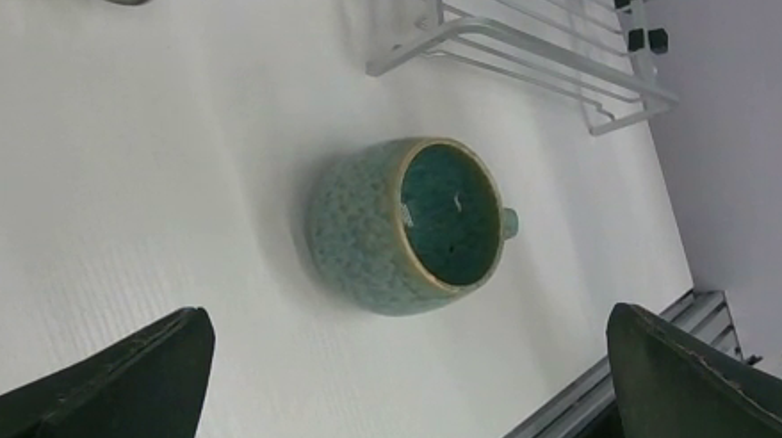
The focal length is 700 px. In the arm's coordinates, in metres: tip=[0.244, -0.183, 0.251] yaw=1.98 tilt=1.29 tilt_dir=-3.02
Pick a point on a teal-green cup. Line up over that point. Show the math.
Teal-green cup: at (439, 243)
Going straight down, the gripper lands at: (56, 391)
Gap right in the picture ≈ 0.202 m
Gap up in the picture ≈ 0.101 m
Picture right, in the arm's axes = (cos(yaw), sin(yaw)) = (cos(1.98), sin(1.98)) = (-0.398, 0.917)
Picture up, in the arm's axes = (-sin(yaw), cos(yaw)) = (-0.917, -0.398)
Move = gap right × picture right + gap up × picture up = 0.202 × (-0.398, 0.917) + 0.101 × (-0.917, -0.398) = (-0.173, 0.145) m
Goal = tip + move = (0.244, -0.183) + (-0.173, 0.145) = (0.071, -0.038) m
Length of the move = √((-0.173)² + 0.145²) = 0.226 m
Already lined up (within 0.02 m)? 0.226 ≥ 0.02, so no
